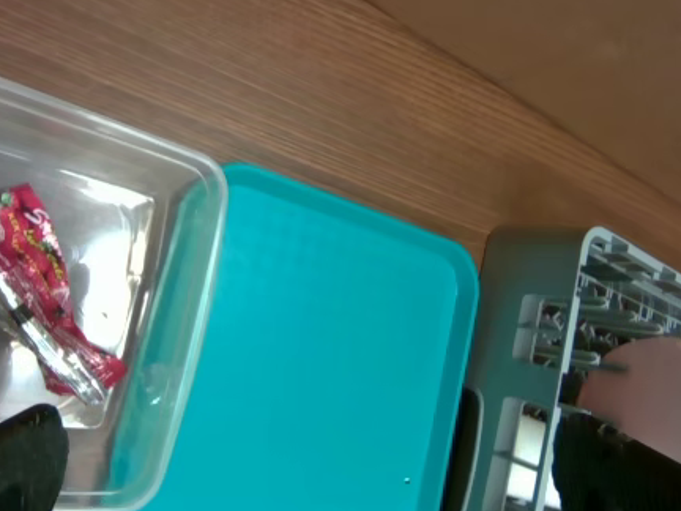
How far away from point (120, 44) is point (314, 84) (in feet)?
0.518

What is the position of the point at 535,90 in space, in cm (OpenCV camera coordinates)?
(20.7, -17.6, 55.6)

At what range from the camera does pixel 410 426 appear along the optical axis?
485 millimetres

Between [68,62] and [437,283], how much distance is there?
36.2cm

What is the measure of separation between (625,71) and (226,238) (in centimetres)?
39.7

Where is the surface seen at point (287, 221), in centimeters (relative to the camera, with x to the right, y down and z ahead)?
(-4.3, -2.8, 41.5)

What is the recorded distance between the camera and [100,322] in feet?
1.082

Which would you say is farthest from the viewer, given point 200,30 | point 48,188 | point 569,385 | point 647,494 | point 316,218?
point 569,385

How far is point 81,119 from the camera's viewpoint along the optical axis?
23.5 cm

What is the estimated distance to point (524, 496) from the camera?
0.447 metres

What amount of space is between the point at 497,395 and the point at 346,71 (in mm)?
328

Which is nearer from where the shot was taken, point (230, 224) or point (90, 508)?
point (90, 508)

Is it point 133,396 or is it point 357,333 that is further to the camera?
point 357,333

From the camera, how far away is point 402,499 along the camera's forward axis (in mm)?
477

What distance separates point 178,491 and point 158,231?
0.187 meters

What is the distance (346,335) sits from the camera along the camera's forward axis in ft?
1.464

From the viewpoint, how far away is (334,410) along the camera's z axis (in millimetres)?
438

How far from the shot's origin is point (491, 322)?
20.29 inches

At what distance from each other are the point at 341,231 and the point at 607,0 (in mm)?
273

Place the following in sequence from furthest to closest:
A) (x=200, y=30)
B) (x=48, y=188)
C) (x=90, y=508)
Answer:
1. (x=200, y=30)
2. (x=48, y=188)
3. (x=90, y=508)

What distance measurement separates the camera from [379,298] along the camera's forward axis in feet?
1.531

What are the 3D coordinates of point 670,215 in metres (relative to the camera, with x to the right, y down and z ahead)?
(0.485, -0.059, 0.775)

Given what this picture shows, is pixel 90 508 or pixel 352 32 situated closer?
pixel 90 508
